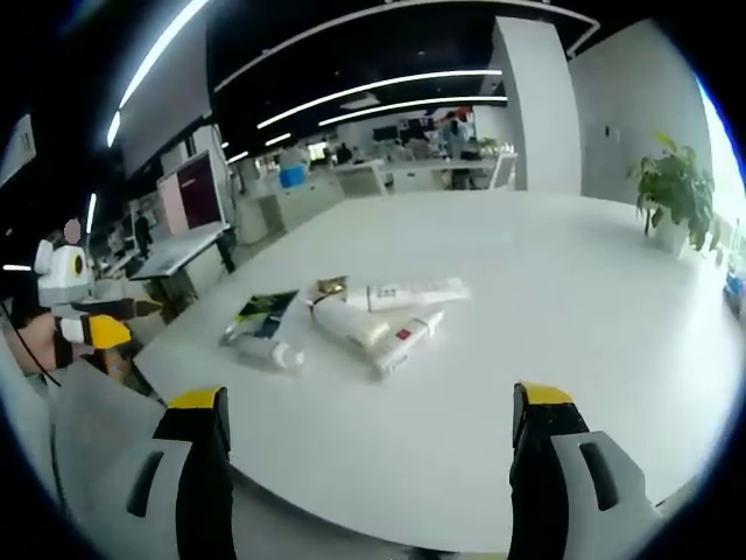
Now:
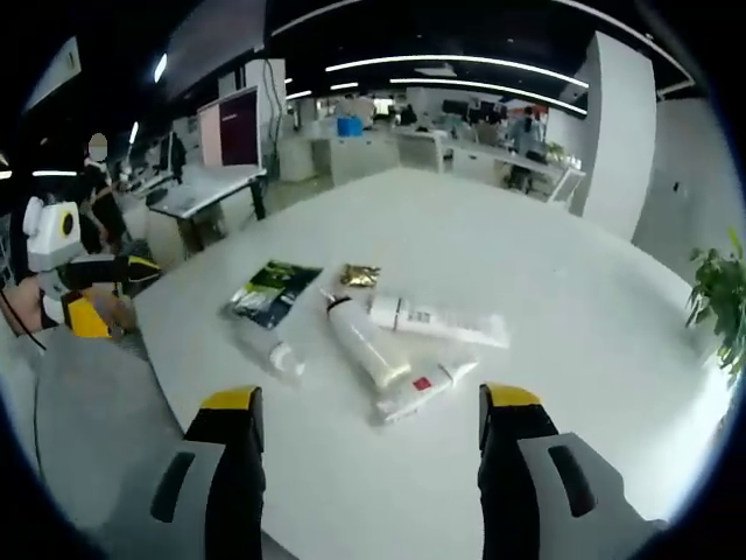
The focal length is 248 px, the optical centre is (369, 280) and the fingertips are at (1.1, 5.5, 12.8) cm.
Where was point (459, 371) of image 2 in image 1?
[432, 318]
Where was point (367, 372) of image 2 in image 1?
[355, 340]
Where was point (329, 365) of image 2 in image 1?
[321, 351]
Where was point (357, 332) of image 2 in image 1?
[340, 315]
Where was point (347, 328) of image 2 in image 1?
[331, 315]
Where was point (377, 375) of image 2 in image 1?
[363, 339]
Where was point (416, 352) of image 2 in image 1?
[392, 319]
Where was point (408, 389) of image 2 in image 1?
[393, 341]
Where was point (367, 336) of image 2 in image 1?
[349, 315]
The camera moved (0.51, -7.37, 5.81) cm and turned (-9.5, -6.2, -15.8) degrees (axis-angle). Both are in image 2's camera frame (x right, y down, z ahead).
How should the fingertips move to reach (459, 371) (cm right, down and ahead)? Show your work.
Same point in image 1: (432, 318)
Lens distortion: too large to triangulate
Depth ≈ 23.9 cm
Right of the camera ≈ 9.6 cm
Down from the camera ≈ 9.7 cm
From the fingertips = (right, down, depth) − fingertips = (9.6, 9.7, 23.9) − (1.1, 5.5, 12.8) = (8.5, 4.2, 11.1) cm
Between the fingers? no
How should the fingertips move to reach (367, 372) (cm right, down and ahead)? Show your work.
Same point in image 1: (355, 340)
Lens distortion: small
With the camera's turn undone = (355, 340) rotated by (9.5, 6.2, 15.8) degrees = (372, 296)
Shift in y = 296 − 372 = -76 px
Pixels from centre = 296 − 280 = 16 px
Depth = (focal length × move down − pixels from centre × move ahead) / shift = (248 × (-7.37) − 16 × 5.81) / (-76) = (-1827.76 − 92.96) / (-76) = -1920.72 / (-76) = 25.3 cm
Right of the camera ≈ -0.2 cm
Down from the camera ≈ 9.9 cm
From the fingertips = (right, down, depth) − fingertips = (-0.2, 9.9, 25.3) − (1.1, 5.5, 12.8) = (-1.3, 4.4, 12.5) cm
Between the fingers? no
